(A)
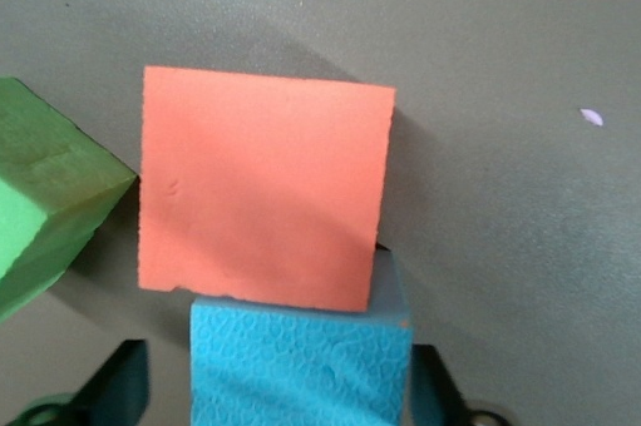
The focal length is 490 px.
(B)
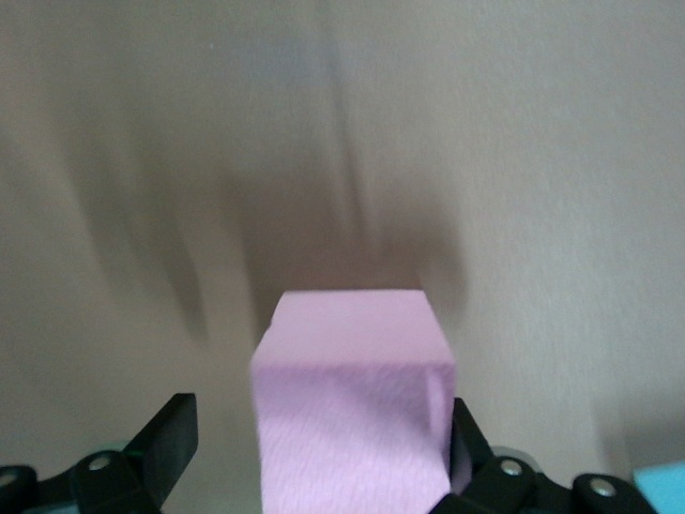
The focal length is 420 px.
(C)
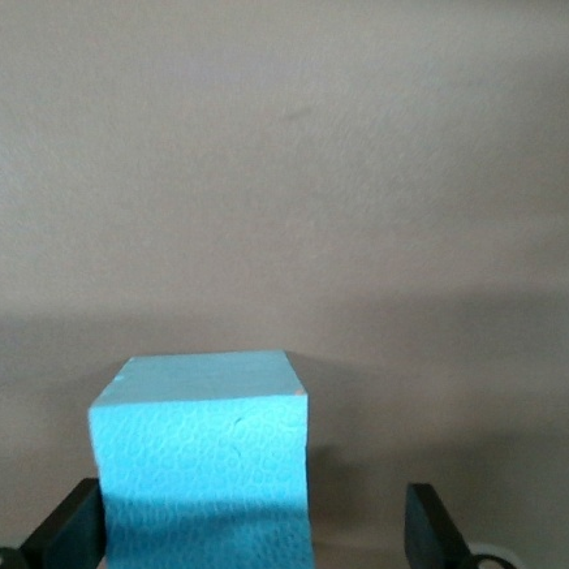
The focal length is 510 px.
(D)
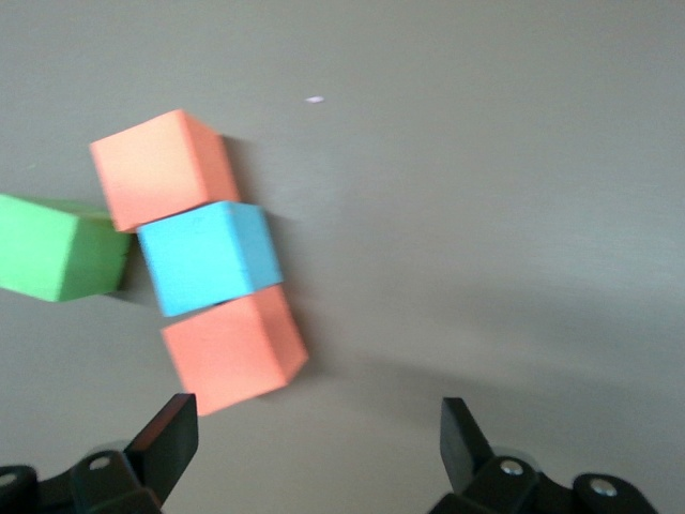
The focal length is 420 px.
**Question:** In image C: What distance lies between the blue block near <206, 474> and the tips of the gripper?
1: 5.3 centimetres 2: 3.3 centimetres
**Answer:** 2

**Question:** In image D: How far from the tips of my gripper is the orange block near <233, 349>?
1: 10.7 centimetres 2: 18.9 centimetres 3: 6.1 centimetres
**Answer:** 1

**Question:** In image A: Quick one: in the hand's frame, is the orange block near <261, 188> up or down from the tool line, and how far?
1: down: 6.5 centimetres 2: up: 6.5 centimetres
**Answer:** 2

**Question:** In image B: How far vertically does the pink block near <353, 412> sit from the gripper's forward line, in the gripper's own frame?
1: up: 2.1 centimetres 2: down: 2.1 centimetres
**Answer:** 1

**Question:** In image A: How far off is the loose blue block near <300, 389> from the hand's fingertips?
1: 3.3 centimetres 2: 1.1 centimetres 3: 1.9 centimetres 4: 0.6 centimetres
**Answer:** 1

